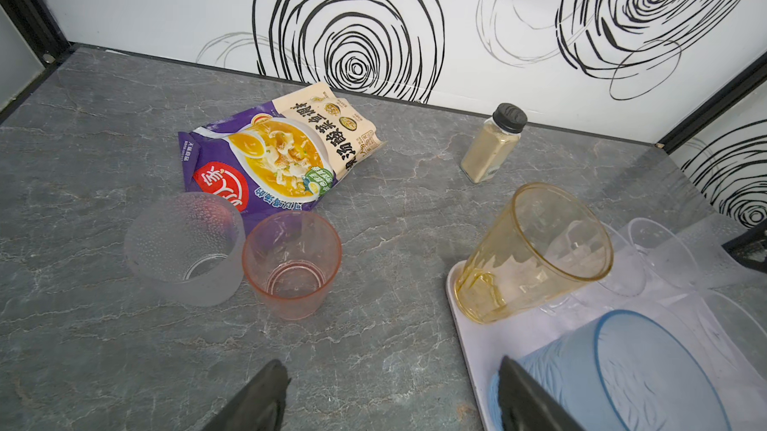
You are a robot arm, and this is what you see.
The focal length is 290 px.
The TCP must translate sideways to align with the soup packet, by 15 centimetres left.
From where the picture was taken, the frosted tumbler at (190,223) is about 25 centimetres away.
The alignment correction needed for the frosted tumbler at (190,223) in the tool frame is 17 centimetres left and 3 centimetres down.
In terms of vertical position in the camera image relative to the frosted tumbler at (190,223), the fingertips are further down.
